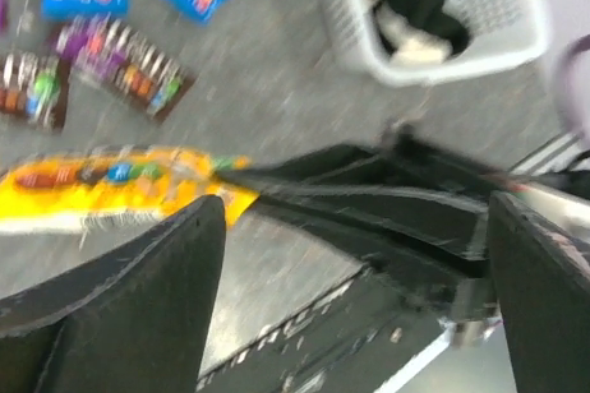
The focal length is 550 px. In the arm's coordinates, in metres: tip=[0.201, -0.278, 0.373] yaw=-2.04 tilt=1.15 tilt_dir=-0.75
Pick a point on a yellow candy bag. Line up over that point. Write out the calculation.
Yellow candy bag: at (110, 185)
Where the gripper would land: (120, 229)
Gap right in the picture ~ -0.045 m
Gap up in the picture ~ 0.013 m
Picture right, in the arm's axes = (cos(yaw), sin(yaw)) = (cos(-2.04), sin(-2.04)) = (-0.452, -0.892)
Picture up, in the arm's axes = (-sin(yaw), cos(yaw)) = (0.892, -0.452)
Move = gap right * picture right + gap up * picture up = -0.045 * (-0.452, -0.892) + 0.013 * (0.892, -0.452) = (0.032, 0.034) m
New position = tip + move = (0.201, -0.278) + (0.032, 0.034) = (0.233, -0.244) m
Length of the move = sqrt(0.032**2 + 0.034**2) = 0.047 m
Lined up to begin with (within 0.02 m)? 0.047 >= 0.02, so no
